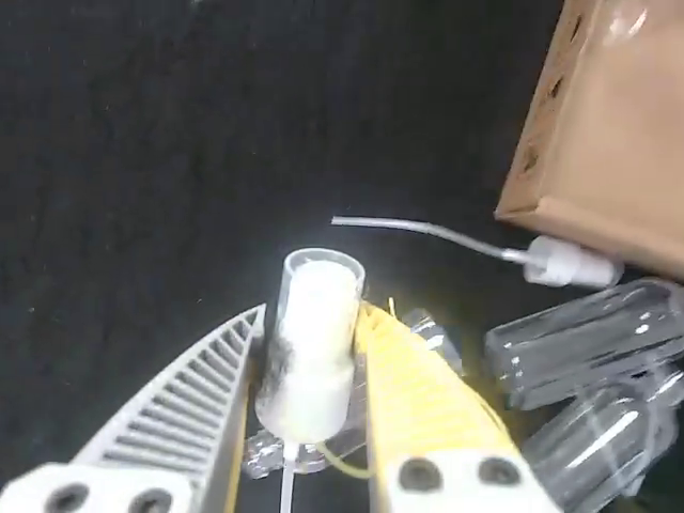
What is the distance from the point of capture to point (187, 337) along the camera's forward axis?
277 mm

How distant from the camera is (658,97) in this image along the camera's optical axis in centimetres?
26.3

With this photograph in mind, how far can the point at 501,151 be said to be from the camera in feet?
0.886

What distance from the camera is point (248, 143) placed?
275 mm

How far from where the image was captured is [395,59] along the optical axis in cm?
27.1

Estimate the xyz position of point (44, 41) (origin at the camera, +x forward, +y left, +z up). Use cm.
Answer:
(28.3, 16.8, 12.2)

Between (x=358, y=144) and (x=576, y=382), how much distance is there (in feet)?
0.542

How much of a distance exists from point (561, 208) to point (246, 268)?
0.537 ft

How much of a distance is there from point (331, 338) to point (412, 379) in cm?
2.4

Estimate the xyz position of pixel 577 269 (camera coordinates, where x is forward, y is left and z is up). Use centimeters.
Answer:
(24.3, -12.3, -1.0)

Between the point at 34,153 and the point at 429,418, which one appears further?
the point at 34,153

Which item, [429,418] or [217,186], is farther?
[217,186]

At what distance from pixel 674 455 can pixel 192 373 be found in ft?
0.917

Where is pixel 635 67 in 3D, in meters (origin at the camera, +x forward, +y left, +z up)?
(0.263, -0.165, 0.099)

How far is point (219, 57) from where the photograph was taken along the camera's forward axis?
278 mm

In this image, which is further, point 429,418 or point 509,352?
point 509,352

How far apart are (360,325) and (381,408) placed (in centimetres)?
3.4

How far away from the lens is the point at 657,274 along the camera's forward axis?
0.823 feet

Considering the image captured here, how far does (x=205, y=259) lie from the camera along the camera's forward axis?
277 mm

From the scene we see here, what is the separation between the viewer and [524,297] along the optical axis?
261mm

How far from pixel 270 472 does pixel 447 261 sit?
14.8 cm
